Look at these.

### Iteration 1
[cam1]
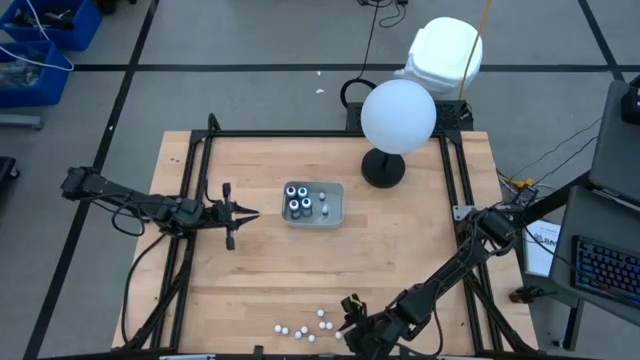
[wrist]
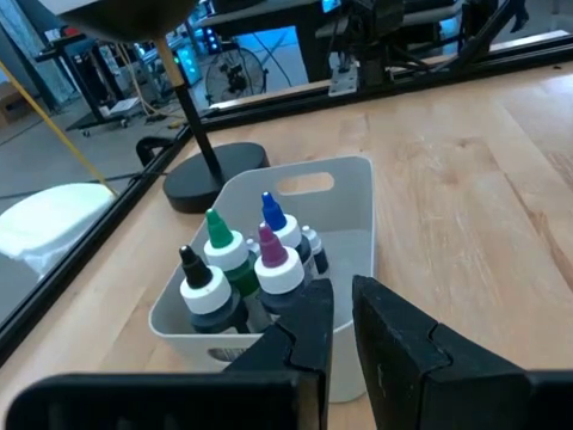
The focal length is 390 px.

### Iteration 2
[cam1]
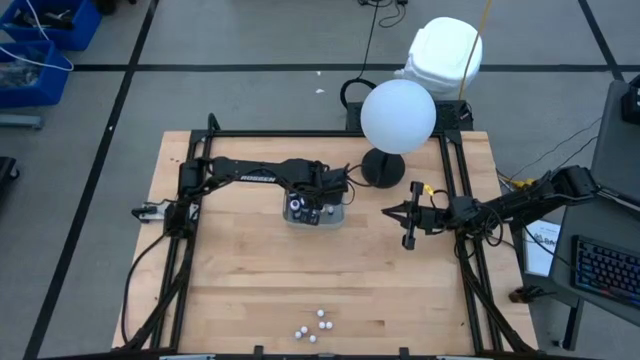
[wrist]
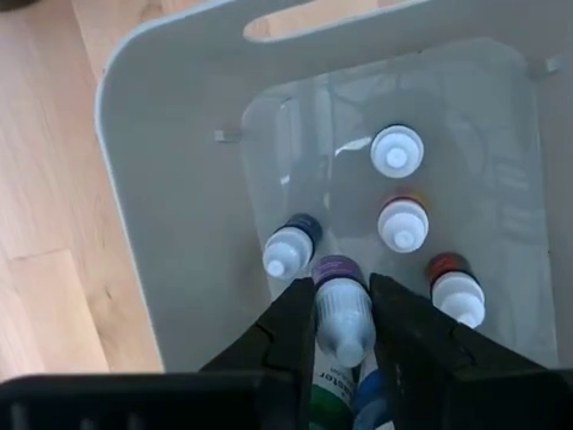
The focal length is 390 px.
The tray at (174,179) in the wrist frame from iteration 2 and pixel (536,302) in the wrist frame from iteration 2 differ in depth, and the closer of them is the tray at (174,179) in the wrist frame from iteration 2.
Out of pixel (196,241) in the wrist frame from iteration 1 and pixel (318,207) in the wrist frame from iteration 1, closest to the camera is pixel (196,241) in the wrist frame from iteration 1.
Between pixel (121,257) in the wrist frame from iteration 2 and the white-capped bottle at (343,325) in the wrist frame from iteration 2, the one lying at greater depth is pixel (121,257) in the wrist frame from iteration 2.
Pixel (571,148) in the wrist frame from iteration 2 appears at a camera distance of 0.14 meters.
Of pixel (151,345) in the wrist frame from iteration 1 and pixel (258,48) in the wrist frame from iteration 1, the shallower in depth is pixel (151,345) in the wrist frame from iteration 1.
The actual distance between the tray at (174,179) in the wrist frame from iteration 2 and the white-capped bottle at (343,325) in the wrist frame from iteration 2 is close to 0.07 meters.
